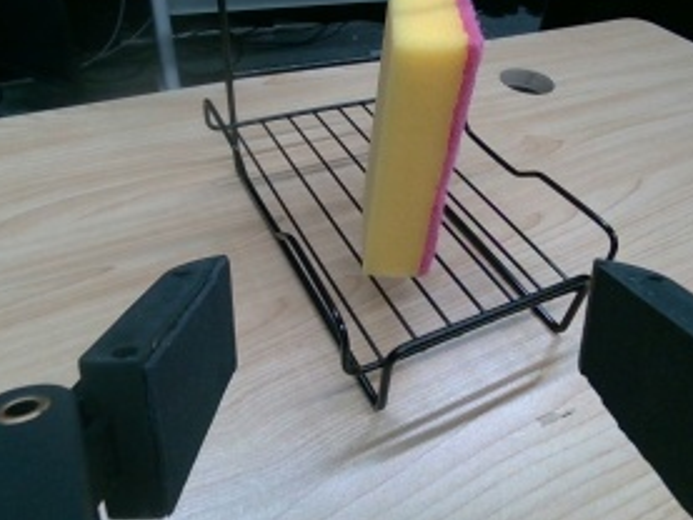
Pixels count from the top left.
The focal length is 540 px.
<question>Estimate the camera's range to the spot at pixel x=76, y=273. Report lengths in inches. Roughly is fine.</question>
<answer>11 in</answer>
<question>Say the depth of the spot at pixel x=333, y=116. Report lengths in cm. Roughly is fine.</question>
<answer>41 cm</answer>
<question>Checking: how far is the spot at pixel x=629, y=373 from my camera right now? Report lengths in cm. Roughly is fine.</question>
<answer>9 cm</answer>
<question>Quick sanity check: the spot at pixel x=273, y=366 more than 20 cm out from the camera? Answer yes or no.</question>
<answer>yes</answer>
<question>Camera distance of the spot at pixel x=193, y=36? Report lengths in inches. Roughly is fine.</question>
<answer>77 in</answer>
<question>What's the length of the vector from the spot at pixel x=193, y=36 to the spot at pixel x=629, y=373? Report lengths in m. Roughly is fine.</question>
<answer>2.13 m</answer>
